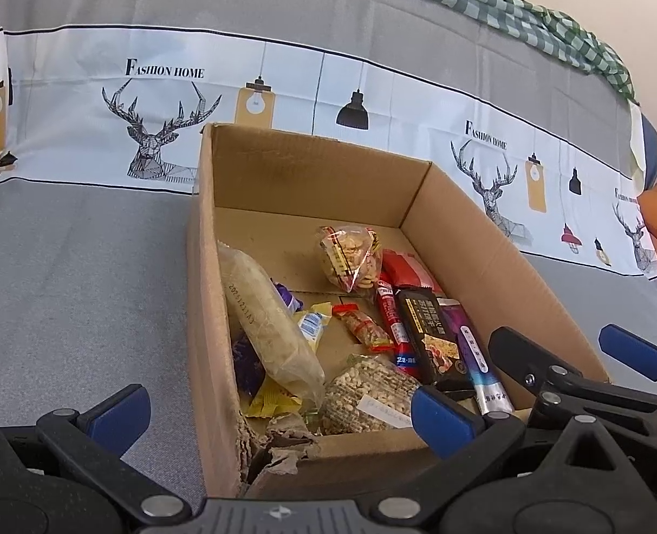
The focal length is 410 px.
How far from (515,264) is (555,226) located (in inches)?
22.08

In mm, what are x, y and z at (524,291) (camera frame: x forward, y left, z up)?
(344, -183, -20)

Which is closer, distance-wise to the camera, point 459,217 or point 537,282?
point 537,282

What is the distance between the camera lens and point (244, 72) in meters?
0.579

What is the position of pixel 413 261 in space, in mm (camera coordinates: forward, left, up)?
(451, -97, 6)

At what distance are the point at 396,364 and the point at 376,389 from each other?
0.192 ft

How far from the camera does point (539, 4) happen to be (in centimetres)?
78.8

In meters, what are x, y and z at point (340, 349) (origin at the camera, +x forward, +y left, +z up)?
(0.341, -0.011, -0.070)

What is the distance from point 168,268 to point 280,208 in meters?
0.152

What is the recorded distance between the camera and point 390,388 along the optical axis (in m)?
0.283

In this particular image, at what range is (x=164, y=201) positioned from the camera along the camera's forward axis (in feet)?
1.531

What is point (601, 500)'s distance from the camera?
53 mm

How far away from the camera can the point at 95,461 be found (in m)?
0.064

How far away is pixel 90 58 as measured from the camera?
48.3 cm

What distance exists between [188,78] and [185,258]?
0.328 meters

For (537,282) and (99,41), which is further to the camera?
(99,41)

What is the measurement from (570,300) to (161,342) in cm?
64.1

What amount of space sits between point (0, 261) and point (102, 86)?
0.340 m

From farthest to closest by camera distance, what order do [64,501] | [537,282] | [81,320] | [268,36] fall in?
[268,36] → [537,282] → [81,320] → [64,501]

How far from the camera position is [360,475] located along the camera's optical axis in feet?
0.515

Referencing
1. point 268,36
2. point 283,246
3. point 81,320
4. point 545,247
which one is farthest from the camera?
point 545,247

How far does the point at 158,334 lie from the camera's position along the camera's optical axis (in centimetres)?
31.9

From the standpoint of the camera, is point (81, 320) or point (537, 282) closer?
point (81, 320)
